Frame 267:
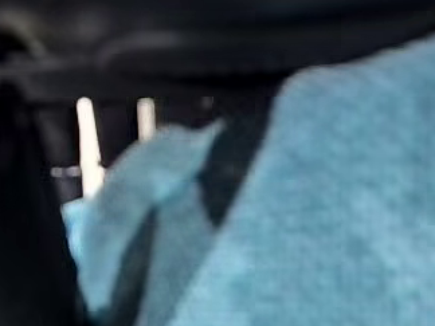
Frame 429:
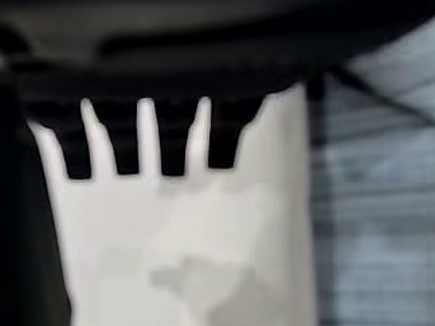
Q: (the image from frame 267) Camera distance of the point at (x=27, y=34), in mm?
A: 60 mm
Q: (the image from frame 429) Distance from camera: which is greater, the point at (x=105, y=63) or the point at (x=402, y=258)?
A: the point at (x=402, y=258)
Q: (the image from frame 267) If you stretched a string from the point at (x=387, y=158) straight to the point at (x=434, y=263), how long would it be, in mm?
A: 19 mm
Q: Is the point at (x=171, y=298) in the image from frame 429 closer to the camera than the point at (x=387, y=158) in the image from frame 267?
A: no
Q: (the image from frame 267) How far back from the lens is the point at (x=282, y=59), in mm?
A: 67 mm
